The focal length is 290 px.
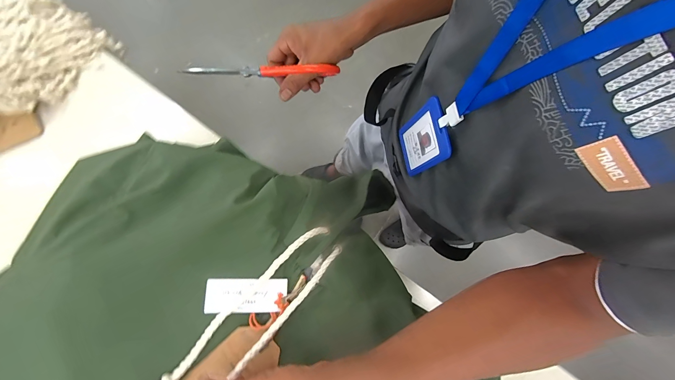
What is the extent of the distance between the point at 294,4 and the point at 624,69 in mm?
2072

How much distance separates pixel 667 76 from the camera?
0.14 metres

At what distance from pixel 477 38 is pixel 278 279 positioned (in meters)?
0.28

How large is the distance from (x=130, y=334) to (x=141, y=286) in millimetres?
45

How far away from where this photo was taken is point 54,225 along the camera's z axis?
29.9 centimetres

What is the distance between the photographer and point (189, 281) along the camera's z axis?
30.0 cm

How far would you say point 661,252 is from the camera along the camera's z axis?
18.2cm

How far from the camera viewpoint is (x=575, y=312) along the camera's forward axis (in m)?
0.24

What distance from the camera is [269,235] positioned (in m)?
0.32

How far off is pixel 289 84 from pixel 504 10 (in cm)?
25.3

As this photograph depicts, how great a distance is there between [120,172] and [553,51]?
40.1 cm

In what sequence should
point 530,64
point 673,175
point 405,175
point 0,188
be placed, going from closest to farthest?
point 673,175 < point 530,64 < point 405,175 < point 0,188

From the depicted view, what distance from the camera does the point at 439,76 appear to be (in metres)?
0.29

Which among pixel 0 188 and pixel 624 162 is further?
pixel 0 188

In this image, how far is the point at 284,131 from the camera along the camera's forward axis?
4.488 feet

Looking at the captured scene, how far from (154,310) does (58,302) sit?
85 millimetres

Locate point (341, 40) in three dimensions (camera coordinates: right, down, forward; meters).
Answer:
(0.005, -0.186, 0.363)

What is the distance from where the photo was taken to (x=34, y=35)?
0.58 m

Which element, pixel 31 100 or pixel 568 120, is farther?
pixel 31 100

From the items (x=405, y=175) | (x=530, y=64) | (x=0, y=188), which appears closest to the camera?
(x=530, y=64)

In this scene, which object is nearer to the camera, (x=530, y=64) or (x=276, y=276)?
(x=530, y=64)

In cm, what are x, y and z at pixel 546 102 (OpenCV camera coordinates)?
(13.2, -5.5, 18.3)

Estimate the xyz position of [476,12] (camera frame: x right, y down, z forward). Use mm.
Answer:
(104, -133, 218)
